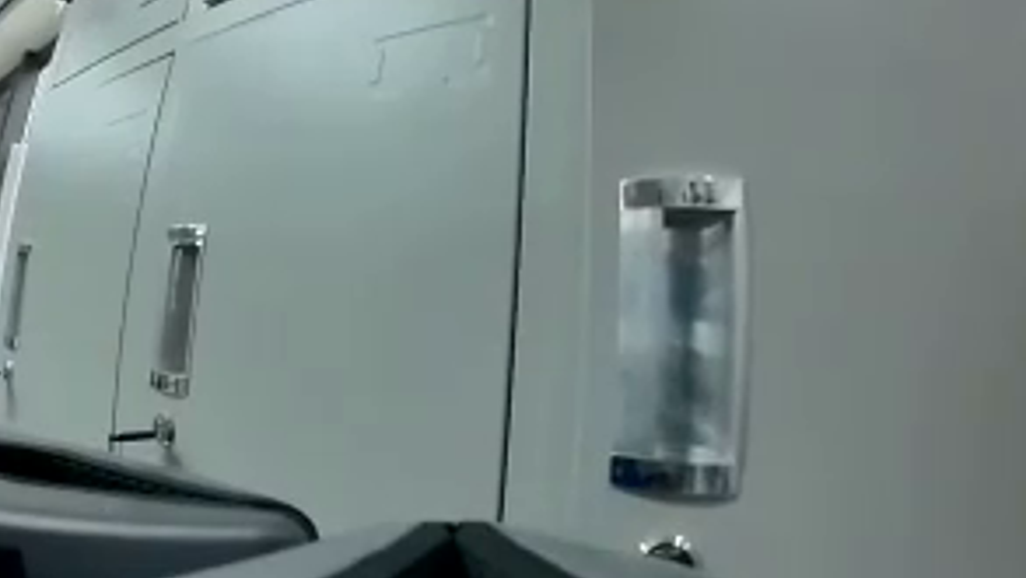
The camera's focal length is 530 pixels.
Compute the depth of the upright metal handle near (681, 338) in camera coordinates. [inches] The upright metal handle near (681, 338) sits about 7.2 inches away.
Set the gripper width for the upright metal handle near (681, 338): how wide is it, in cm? About 4.6 centimetres across.
